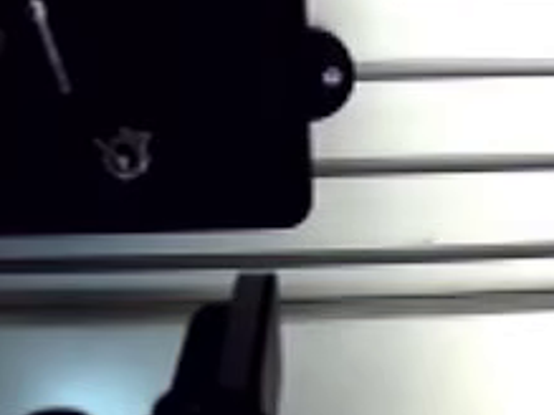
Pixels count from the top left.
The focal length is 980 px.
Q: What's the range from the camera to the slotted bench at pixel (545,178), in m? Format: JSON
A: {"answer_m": 0.493}
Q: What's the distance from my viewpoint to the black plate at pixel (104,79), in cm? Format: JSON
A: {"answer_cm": 47.2}
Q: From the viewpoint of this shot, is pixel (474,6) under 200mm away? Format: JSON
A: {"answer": false}
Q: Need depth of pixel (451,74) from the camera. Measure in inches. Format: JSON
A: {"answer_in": 18.8}
